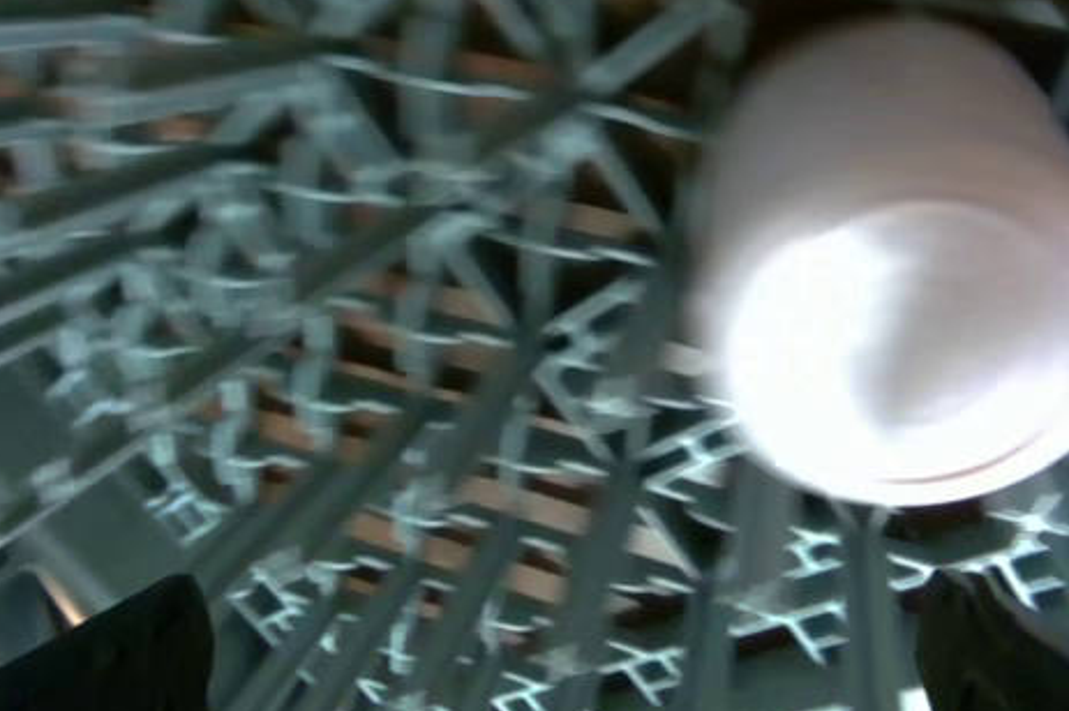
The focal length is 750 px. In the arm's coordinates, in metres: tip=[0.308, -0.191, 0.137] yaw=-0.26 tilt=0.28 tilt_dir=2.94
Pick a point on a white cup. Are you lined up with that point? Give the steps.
White cup: pixel (915, 294)
Going straight down, the gripper lands at: (636, 405)
Offset right in the picture ≈ 0.041 m
Offset up in the picture ≈ 0.035 m
Picture right, in the arm's axes = (cos(yaw), sin(yaw)) = (cos(-0.26), sin(-0.26)) = (0.966, -0.257)
Picture up, in the arm's axes = (-sin(yaw), cos(yaw)) = (0.257, 0.966)
Move = offset right · picture right + offset up · picture up = 0.041 · (0.966, -0.257) + 0.035 · (0.257, 0.966) = (0.049, 0.023) m
New position = tip + move = (0.308, -0.191) + (0.049, 0.023) = (0.357, -0.168) m
Length of the move = √(0.049² + 0.023²) = 0.054 m
Lined up (within 0.02 m)? 0.054 ≥ 0.02, so no
